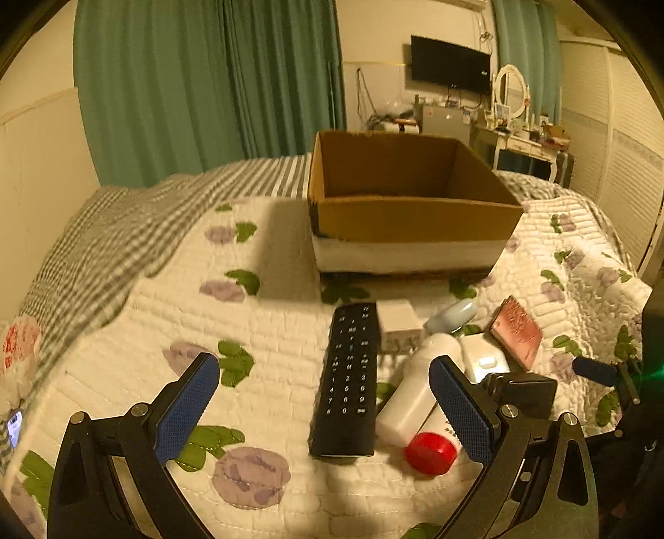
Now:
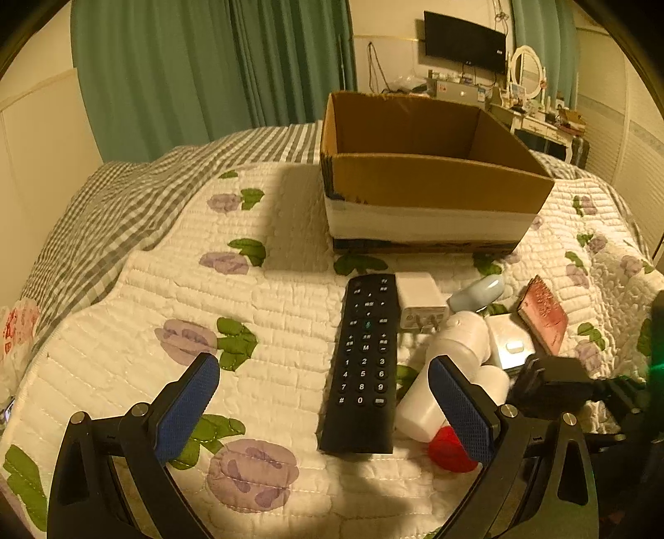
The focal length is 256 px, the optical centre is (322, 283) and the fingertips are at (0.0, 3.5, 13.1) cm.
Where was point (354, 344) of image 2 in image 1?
[339, 364]
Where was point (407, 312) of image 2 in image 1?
[387, 336]
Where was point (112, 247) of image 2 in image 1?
[117, 273]
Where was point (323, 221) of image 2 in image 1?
[311, 255]
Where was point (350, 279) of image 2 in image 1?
[336, 308]
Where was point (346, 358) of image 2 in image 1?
[332, 376]
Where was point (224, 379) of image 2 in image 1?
[225, 395]
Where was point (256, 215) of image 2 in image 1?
[250, 248]
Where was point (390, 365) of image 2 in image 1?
[370, 380]
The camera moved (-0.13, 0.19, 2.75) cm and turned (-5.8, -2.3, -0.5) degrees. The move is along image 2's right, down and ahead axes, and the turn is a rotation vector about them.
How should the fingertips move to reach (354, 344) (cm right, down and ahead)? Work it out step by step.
In image 1: (339, 364)
Lens distortion: small
With the camera's turn undone = (339, 364) rotated by (5.8, 2.3, 0.5) degrees = (348, 337)
Disparity in y = 337 − 344 = -7 px, too small to triangulate
Estimated depth ≈ 17.4 cm
Right of the camera ≈ 2.3 cm
Down from the camera ≈ 4.3 cm
From the fingertips = (right, down, depth) − fingertips = (2.3, 4.3, 17.4) − (0.0, 3.5, 13.1) = (2.3, 0.8, 4.3) cm
Between the fingers? no
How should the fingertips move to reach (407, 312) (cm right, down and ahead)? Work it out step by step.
In image 1: (387, 336)
Lens distortion: too large to triangulate
Estimated depth ≈ 18.6 cm
Right of the camera ≈ 6.5 cm
Down from the camera ≈ 2.2 cm
From the fingertips = (right, down, depth) − fingertips = (6.5, 2.2, 18.6) − (0.0, 3.5, 13.1) = (6.5, -1.3, 5.5) cm
Between the fingers? no
